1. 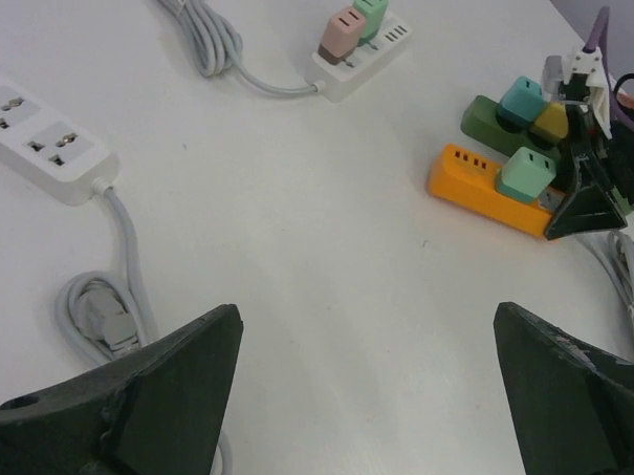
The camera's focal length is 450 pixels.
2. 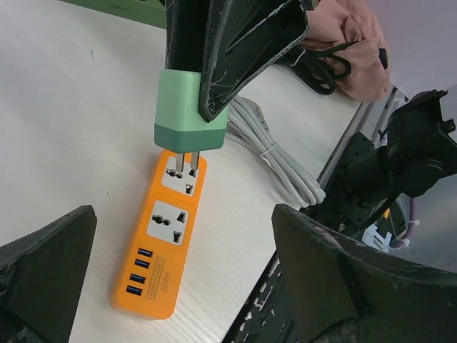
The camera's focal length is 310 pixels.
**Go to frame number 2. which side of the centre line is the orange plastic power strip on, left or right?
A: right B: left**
B

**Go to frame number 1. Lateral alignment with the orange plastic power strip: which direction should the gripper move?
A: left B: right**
B

